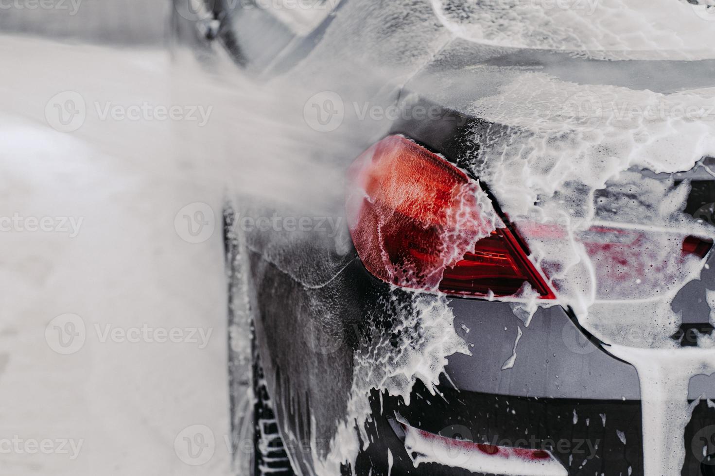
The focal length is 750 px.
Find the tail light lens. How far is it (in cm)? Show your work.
Position in the image: (432, 226)
Opposite edges: (350, 170), (554, 297)
Size in the image = √((554 − 350)² + (297 − 170)²) = 240 px
Physical size ≈ 38.0 cm
Depth = focal length × physical size ÷ size in the image = 750 × 38.0 ÷ 240 = 118.8 cm
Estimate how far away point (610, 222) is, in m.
1.089
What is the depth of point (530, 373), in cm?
114.4
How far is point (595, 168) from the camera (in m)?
1.104
